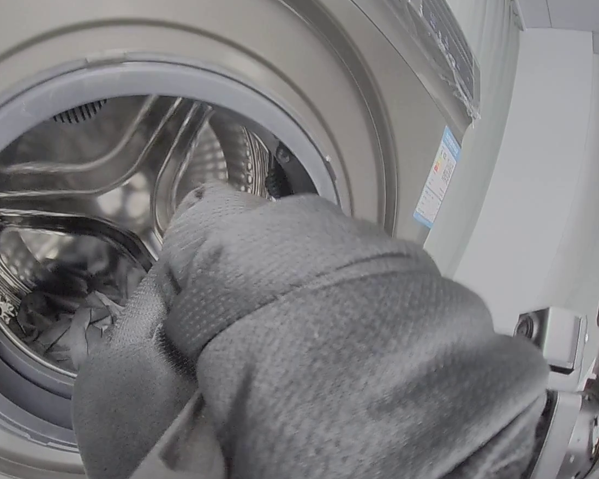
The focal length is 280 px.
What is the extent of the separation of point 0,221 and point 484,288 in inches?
106.27

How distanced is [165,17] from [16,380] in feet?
0.95

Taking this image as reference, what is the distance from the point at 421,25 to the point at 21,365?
1.523 feet

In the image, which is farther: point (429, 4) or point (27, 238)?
point (27, 238)

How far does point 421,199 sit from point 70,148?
46.2 centimetres

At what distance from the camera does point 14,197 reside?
272 millimetres

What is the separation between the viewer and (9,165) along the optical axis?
259 mm

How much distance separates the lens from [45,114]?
90 mm

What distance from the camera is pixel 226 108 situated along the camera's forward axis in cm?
14.6

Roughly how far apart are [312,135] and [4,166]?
0.42 meters

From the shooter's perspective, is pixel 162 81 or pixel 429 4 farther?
pixel 429 4

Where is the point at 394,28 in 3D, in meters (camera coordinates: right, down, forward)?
(0.083, -0.167, 0.191)

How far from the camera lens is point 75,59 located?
90 millimetres

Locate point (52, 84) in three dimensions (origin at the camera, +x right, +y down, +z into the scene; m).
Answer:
(-0.111, -0.070, 0.087)

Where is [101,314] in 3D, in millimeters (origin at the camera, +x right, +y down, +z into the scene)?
(-305, 125, 373)

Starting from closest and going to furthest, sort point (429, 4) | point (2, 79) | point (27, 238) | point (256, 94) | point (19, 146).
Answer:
point (2, 79)
point (256, 94)
point (429, 4)
point (19, 146)
point (27, 238)

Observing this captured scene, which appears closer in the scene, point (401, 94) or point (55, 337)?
point (401, 94)

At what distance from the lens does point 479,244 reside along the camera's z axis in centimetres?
218.0

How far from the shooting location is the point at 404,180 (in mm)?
274

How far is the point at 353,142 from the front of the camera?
0.23 metres

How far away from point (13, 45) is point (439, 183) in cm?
39.3

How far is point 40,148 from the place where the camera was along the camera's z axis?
0.917ft

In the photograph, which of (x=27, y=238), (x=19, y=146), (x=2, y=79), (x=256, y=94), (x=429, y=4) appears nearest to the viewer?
(x=2, y=79)
